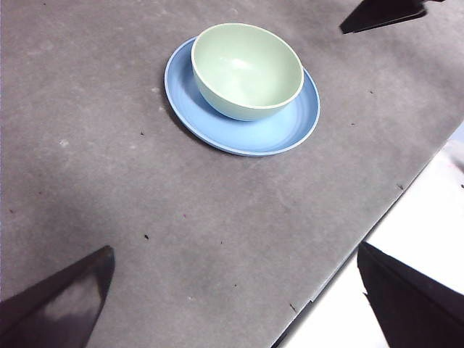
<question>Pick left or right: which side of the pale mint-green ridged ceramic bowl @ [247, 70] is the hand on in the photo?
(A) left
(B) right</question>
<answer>(A) left</answer>
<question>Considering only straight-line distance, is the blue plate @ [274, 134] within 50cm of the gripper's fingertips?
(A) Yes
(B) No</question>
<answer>(A) Yes</answer>
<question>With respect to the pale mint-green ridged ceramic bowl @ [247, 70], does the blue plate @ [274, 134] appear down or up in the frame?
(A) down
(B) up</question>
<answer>(A) down</answer>
